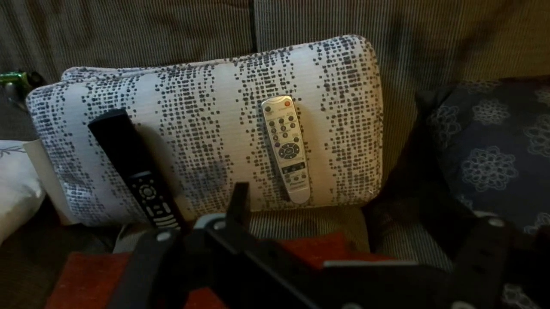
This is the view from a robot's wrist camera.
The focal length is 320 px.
The grey remote seen at (286,147) is at a depth of 45 centimetres.
Seen from the camera, the fleece seen at (313,248) lies at a depth of 45 centimetres.
Of the two, the point at (132,268) and the point at (437,103), the farther is the point at (437,103).
A string stretched from the point at (132,268) to the fleece seen at (313,248) would measure 38 centimetres.
Measured from the camera, the point at (27,195) is 58 centimetres away.
Relative to the camera, the point at (120,214) sits at a depth of 54 centimetres.
